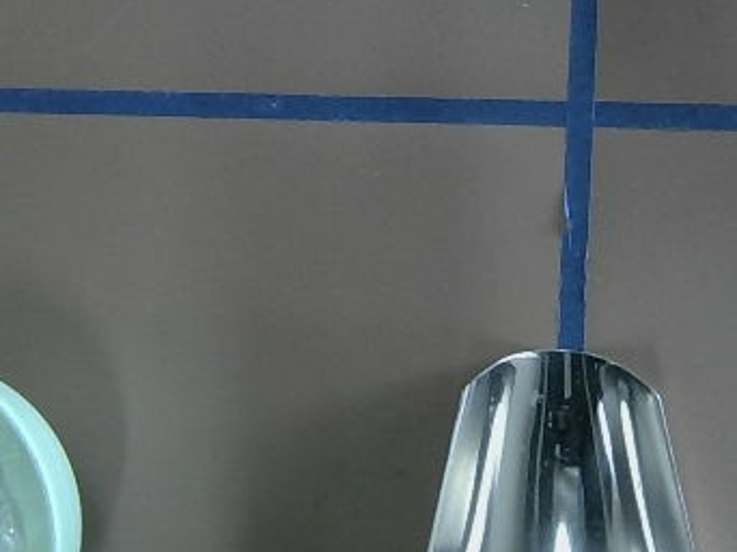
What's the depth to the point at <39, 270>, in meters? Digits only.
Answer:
0.412
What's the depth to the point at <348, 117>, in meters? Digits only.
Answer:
0.388
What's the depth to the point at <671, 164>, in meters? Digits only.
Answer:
0.364
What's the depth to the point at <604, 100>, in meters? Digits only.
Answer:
0.369
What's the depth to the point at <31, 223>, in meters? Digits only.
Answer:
0.413
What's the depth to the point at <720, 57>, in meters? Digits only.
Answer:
0.360
